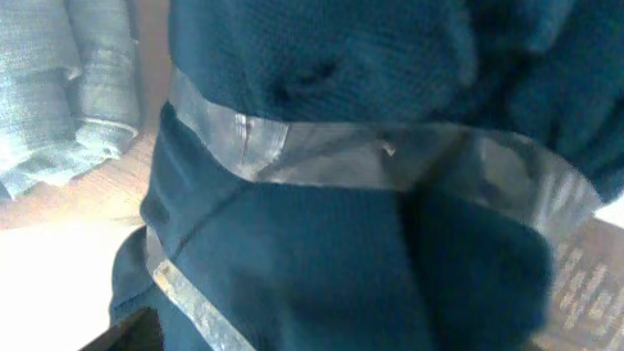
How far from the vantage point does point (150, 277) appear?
0.419 ft

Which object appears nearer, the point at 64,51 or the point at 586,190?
the point at 586,190

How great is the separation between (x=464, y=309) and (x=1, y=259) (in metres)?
0.339

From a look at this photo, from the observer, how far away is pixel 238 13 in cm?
7.7

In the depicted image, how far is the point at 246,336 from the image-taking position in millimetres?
95

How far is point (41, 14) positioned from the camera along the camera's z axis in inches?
6.64

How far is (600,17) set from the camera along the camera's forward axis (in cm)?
8.3

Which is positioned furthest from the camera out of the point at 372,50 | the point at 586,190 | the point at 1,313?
the point at 1,313

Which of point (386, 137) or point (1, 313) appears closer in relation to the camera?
point (386, 137)

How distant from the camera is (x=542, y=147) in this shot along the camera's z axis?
0.091 meters

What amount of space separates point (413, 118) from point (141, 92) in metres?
0.160

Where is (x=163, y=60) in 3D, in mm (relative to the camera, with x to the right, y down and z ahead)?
(-72, -55, 197)

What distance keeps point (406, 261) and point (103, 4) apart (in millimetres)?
184

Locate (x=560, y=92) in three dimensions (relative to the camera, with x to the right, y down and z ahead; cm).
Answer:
(5.1, -1.7, 8.7)

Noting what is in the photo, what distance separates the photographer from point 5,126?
180mm

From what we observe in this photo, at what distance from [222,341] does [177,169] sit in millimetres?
45

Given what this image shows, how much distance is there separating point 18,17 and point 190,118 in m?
0.124

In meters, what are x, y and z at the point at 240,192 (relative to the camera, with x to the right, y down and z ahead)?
(-0.016, 0.004, 0.092)

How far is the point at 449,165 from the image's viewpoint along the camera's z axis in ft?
0.279

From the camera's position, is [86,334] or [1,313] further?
[1,313]

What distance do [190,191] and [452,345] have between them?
68mm

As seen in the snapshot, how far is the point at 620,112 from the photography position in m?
0.091

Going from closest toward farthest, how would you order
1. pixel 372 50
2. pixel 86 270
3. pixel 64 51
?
pixel 372 50, pixel 64 51, pixel 86 270
